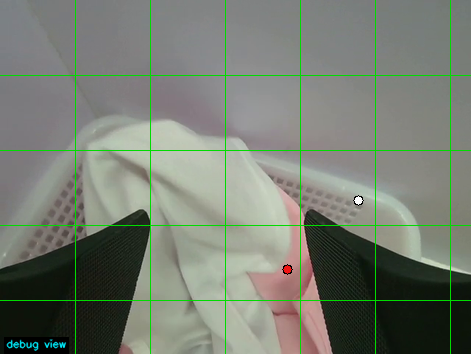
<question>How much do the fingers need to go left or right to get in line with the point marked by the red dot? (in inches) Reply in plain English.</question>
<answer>Compared with the fingertips, the point marked by the red dot sits off to the side by 2.0 inches to the right.</answer>
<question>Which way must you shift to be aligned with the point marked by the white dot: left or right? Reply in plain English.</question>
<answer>Measured against the claw, the point marked by the white dot lies right.</answer>
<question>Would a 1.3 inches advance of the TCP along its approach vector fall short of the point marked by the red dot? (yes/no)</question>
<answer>No</answer>
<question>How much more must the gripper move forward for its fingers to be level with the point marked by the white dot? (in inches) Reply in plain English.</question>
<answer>The forward distance from the fingertips along the approach axis to the point marked by the white dot is 3.3 inches.</answer>
